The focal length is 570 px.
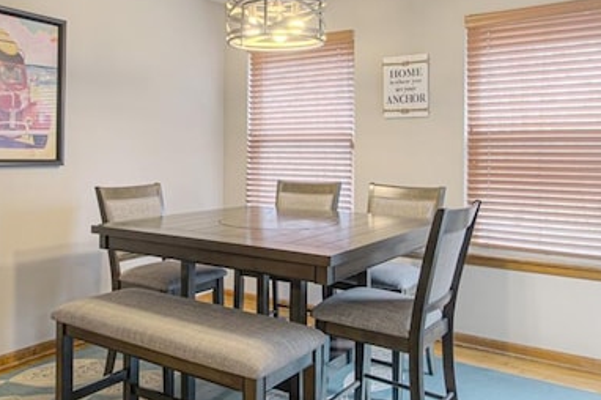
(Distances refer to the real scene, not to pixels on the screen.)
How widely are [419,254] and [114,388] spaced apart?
1.76m

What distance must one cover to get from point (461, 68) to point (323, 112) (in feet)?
3.69

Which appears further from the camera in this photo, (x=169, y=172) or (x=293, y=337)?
(x=169, y=172)

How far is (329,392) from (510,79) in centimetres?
215

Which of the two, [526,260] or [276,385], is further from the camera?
[526,260]

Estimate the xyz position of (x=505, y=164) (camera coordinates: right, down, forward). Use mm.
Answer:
(1280, -226, 3585)

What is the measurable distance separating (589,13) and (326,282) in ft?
7.98

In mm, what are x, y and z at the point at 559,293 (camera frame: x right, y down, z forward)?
(1511, 541, 3420)

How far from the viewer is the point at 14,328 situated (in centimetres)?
335

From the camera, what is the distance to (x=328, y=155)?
14.3ft

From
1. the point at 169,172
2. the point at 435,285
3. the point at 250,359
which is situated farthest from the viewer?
the point at 169,172

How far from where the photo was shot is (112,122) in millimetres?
3862

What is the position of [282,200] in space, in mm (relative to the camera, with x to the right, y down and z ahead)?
(-120, 1, 3740)

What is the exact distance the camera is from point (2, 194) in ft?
10.6

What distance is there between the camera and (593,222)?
3.30m

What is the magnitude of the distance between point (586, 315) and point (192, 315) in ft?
7.81

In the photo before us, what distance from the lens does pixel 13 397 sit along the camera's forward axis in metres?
2.88

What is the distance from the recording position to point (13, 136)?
3236 mm

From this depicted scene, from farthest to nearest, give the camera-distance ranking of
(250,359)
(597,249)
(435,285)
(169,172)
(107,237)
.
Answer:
(169,172) → (597,249) → (107,237) → (435,285) → (250,359)

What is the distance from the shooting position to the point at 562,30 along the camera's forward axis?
10.9 feet

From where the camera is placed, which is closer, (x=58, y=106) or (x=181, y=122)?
(x=58, y=106)

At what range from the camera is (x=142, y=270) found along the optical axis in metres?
3.12

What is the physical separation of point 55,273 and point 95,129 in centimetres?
95
